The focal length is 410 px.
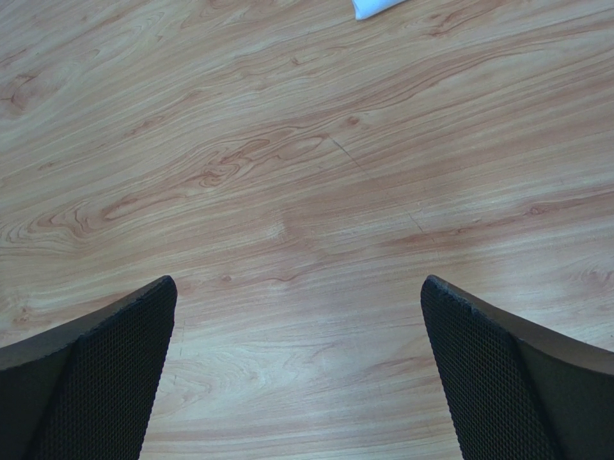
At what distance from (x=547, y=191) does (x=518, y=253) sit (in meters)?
0.049

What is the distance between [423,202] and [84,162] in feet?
1.233

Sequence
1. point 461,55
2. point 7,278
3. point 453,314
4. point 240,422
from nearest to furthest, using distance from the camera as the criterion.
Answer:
point 453,314 → point 461,55 → point 240,422 → point 7,278

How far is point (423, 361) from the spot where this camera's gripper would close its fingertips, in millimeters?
210

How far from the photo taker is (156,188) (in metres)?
0.425

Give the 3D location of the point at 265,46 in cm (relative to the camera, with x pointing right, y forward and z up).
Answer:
(-4.0, 39.5, 17.6)

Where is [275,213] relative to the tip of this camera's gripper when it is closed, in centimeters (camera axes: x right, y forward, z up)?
(-2.6, 22.5, 3.2)

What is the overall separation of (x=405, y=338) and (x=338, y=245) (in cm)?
9.3

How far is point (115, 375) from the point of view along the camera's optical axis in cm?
9.9

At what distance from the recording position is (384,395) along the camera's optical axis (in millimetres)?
326

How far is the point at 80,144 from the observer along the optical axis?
0.470 m

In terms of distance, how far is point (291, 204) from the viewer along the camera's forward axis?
1.212 feet

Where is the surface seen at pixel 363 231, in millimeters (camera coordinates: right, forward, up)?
(47, 345, -1)

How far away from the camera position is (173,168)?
1.377 ft

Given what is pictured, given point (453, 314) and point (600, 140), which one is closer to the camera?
point (453, 314)

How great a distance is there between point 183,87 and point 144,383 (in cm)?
37.2

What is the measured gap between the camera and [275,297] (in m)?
0.367

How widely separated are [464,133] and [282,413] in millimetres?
277

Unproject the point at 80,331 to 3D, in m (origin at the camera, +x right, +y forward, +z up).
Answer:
(-0.051, 0.091, -0.023)

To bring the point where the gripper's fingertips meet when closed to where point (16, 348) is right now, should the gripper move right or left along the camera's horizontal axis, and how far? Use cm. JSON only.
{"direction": "left", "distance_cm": 5.5}

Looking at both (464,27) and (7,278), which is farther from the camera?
(7,278)

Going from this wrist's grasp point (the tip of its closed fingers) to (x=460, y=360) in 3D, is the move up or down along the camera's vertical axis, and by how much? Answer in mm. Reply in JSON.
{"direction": "down", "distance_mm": 19}

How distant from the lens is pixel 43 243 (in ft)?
1.564

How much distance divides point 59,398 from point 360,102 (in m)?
0.327

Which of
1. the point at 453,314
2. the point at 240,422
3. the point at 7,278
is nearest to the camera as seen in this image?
the point at 453,314

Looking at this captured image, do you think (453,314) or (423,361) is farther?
(423,361)

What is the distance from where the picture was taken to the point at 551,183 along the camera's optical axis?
11.78 inches
